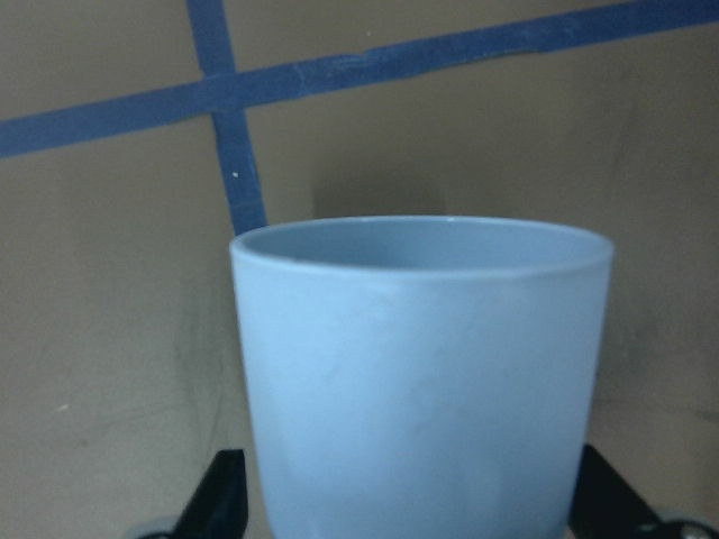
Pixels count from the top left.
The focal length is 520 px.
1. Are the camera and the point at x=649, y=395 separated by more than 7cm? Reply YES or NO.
YES
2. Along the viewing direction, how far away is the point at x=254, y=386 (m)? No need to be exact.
0.12
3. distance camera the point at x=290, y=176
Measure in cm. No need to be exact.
15
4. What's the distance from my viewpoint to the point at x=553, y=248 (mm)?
151
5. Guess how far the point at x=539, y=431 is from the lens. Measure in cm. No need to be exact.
11
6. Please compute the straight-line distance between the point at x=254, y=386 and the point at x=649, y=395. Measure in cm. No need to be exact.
12
